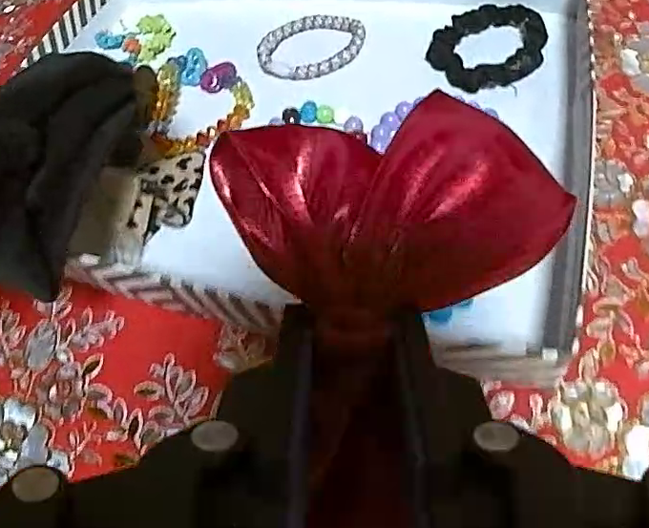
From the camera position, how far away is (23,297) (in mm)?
276

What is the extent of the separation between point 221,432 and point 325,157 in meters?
0.066

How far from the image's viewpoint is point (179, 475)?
0.239ft

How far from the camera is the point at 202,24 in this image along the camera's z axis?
36.2 centimetres

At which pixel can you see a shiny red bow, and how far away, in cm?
[394, 189], 12.1 cm

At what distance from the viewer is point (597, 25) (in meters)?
0.293

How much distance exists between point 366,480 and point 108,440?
6.24 inches

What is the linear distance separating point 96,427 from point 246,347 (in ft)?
0.246

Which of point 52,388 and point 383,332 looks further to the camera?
point 52,388

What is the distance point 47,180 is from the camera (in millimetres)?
200

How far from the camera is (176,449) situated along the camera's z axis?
77 mm

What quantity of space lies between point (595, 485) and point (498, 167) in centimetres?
6.9

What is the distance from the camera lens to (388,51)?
30.9 cm

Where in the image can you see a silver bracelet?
(310,46)

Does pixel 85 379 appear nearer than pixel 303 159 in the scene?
No

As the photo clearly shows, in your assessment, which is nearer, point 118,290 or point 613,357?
point 613,357

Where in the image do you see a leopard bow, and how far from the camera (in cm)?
(165,194), 28.4 cm

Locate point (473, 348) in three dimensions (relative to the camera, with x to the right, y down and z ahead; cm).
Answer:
(4.8, 2.8, 18.5)

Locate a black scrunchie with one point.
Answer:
(487,48)

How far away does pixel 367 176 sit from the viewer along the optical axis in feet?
0.407

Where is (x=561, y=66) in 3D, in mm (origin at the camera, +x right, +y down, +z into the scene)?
(126, -101, 278)
